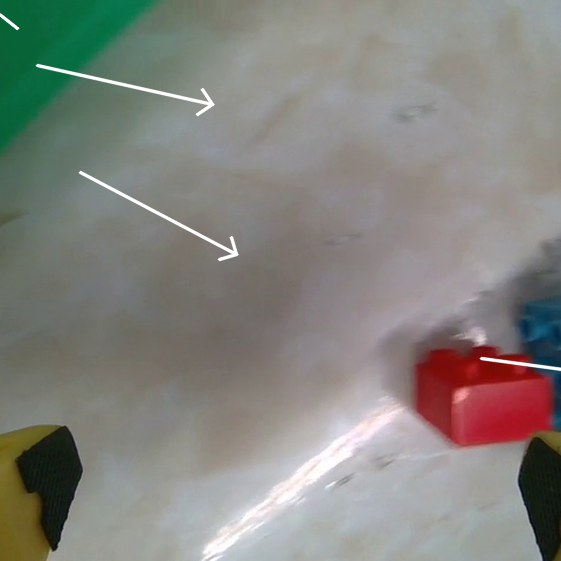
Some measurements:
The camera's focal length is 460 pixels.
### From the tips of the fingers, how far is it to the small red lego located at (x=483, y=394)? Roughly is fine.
7 cm

